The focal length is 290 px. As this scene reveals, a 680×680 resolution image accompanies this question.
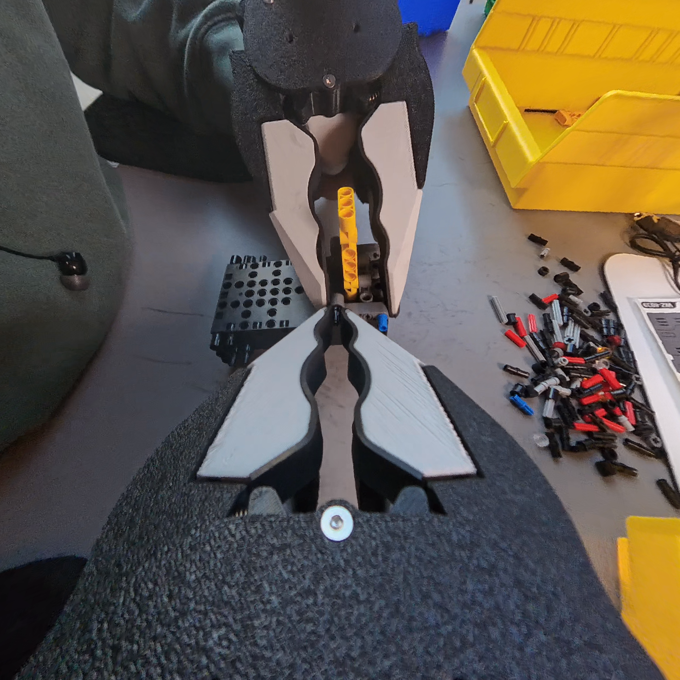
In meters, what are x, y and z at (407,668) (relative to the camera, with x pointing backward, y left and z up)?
(-0.037, -0.009, -0.043)

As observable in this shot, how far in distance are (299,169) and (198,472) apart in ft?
0.452

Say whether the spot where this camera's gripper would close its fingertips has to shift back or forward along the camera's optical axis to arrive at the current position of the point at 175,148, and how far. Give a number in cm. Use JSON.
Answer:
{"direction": "forward", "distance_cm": 9.9}

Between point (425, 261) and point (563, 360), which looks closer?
point (563, 360)

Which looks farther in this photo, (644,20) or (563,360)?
(644,20)

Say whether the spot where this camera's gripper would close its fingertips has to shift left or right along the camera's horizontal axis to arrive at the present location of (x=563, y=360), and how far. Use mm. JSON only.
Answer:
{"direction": "right", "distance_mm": 160}

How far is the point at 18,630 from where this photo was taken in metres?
0.115

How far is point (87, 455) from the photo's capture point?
0.525 ft

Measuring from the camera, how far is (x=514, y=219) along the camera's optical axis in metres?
0.275

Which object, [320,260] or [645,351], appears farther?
[645,351]

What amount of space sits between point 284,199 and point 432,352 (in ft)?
0.456

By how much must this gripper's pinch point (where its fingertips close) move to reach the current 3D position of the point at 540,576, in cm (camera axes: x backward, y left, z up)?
(10.7, -3.2, -5.2)

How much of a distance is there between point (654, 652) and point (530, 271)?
0.232 meters

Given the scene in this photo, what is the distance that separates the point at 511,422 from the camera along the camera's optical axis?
190mm

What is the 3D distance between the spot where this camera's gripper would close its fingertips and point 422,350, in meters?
0.084

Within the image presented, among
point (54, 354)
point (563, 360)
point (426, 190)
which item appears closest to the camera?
point (54, 354)

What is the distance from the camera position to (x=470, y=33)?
1.472 feet

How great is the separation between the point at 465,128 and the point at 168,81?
30.9cm

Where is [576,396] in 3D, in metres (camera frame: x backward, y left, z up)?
(-0.195, -0.162, -0.039)

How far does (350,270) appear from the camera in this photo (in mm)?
147

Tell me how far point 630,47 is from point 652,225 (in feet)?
0.731

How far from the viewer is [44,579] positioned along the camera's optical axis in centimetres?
12.5

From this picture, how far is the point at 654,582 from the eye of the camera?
12.7cm

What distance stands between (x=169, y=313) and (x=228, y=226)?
0.090 m

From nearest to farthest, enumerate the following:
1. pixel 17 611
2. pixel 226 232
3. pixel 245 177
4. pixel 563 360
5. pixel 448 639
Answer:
1. pixel 448 639
2. pixel 17 611
3. pixel 563 360
4. pixel 226 232
5. pixel 245 177

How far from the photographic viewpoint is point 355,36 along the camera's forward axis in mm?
129

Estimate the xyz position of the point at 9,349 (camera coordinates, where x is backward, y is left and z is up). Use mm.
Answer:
(-141, 163, -5)
